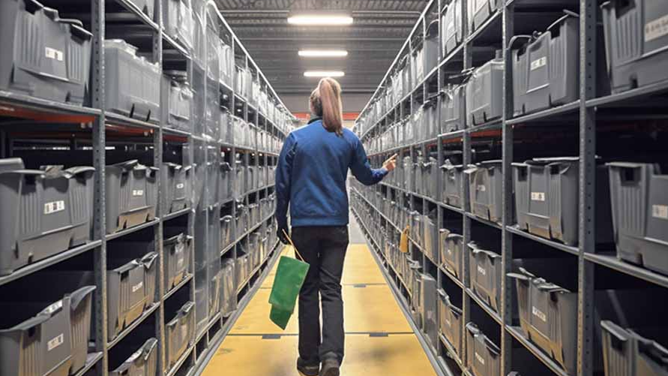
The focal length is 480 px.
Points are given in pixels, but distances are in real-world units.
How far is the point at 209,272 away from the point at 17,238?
244 cm

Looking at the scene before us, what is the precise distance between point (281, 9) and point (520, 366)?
7.43m

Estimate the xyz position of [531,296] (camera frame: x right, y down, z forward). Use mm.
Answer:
(834, 460, 2106)

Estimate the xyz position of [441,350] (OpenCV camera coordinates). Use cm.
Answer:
(81, 122, 372)

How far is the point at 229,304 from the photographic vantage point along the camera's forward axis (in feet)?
15.2

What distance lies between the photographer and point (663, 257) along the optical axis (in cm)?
130

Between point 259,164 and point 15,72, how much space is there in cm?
598

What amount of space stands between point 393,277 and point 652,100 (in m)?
4.95

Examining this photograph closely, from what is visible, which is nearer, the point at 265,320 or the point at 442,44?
the point at 442,44

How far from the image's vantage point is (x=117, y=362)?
269cm

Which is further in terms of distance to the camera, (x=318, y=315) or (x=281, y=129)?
(x=281, y=129)

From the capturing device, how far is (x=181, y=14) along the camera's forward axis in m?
3.06

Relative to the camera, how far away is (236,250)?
4.95 meters

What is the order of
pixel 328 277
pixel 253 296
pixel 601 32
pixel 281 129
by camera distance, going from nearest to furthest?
pixel 601 32 < pixel 328 277 < pixel 253 296 < pixel 281 129

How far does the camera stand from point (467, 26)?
2923 mm

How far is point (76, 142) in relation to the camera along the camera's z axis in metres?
3.68

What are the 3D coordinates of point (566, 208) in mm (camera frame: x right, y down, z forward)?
(835, 71, 1785)

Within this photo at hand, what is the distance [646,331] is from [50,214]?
2027 mm

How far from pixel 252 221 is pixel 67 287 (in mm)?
3805

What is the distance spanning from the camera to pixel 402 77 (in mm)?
5421

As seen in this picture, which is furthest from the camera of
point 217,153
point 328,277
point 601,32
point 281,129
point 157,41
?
point 281,129

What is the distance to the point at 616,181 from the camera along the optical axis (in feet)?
4.93
